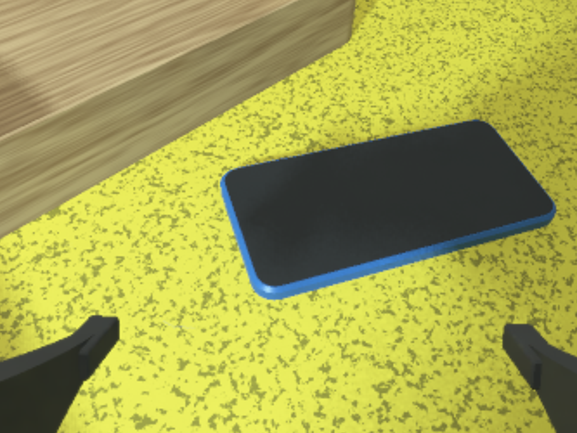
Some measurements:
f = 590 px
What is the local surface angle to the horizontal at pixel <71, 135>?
90 degrees
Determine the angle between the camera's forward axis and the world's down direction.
39 degrees
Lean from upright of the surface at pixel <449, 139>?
90 degrees
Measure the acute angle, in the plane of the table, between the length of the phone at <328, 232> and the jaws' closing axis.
21 degrees
